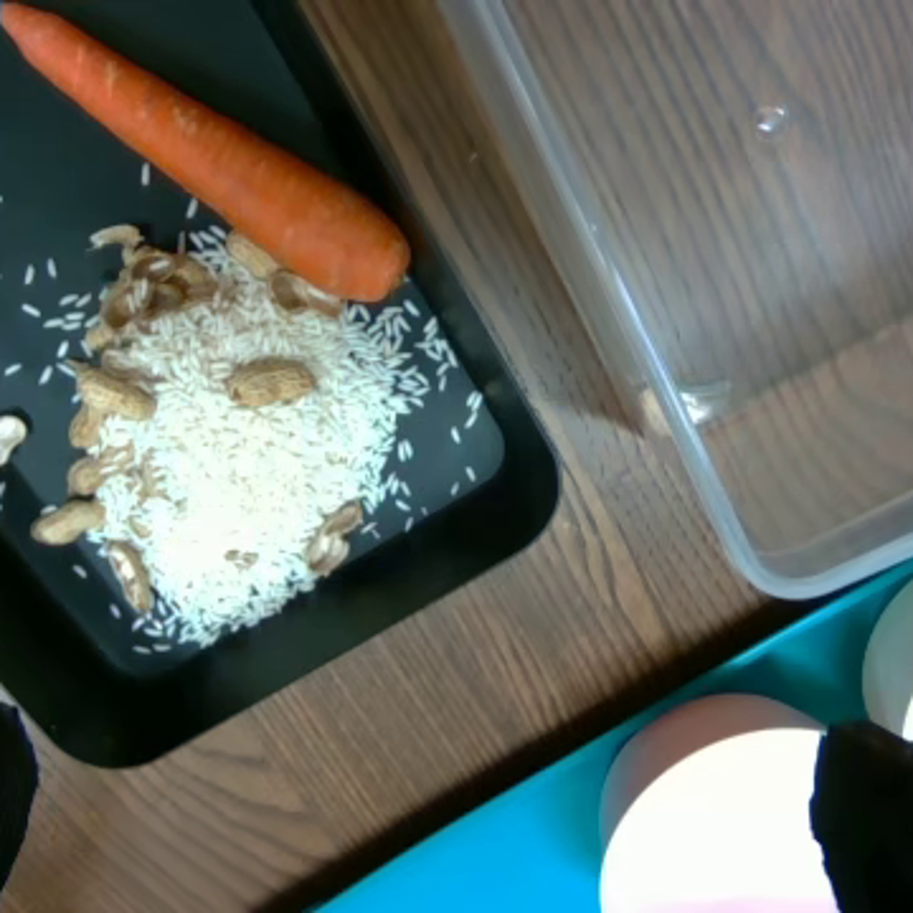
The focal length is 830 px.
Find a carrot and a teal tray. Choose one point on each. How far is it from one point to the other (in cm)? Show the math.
Carrot: at (285, 204), depth ~ 23.6 cm
Teal tray: at (511, 861), depth ~ 34.4 cm
Offset across the image ~ 25.3 cm
Depth offset = 34.4 - 23.6 = 10.8 cm
Total distance = sqrt(offset across the image**2 + depth offset**2) = sqrt(25.3**2 + 10.8**2) = 27.5 cm
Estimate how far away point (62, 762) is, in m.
0.315
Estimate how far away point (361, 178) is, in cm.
25.7
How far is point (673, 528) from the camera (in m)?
0.309
